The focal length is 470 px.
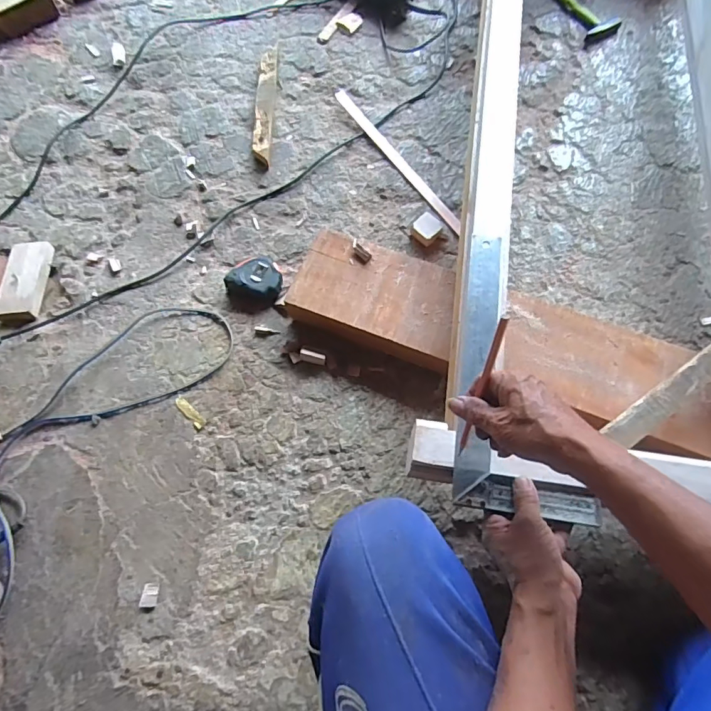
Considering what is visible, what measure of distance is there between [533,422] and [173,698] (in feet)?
1.801

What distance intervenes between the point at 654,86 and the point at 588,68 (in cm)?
13.4

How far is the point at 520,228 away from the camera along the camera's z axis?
837 mm

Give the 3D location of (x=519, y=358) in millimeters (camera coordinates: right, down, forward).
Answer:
(242, 4, 691)

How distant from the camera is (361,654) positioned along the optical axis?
0.376 m

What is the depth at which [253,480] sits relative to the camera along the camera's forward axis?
0.685 m

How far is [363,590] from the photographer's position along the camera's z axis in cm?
39.4

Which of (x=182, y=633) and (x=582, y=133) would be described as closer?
(x=182, y=633)

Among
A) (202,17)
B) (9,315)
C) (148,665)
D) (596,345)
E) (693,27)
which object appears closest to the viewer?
(148,665)

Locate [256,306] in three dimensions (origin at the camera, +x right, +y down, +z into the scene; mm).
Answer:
(-168, -84, 796)

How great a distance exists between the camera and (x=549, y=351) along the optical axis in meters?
0.692

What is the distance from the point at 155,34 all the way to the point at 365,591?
1.167m

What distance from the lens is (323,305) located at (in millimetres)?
729

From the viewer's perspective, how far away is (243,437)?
70.5 cm

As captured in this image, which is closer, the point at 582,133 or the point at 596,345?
the point at 596,345

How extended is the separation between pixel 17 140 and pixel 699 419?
1.275 m

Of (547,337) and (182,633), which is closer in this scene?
(182,633)

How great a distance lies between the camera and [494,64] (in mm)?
739

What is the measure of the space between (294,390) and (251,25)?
2.765ft

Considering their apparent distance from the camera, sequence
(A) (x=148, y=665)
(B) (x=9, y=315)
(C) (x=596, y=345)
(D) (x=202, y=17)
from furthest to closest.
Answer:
(D) (x=202, y=17), (B) (x=9, y=315), (C) (x=596, y=345), (A) (x=148, y=665)

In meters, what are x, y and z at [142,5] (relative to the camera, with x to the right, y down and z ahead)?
(-0.480, -0.788, 1.056)

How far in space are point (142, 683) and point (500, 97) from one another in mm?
950

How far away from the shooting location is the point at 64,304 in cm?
79.6
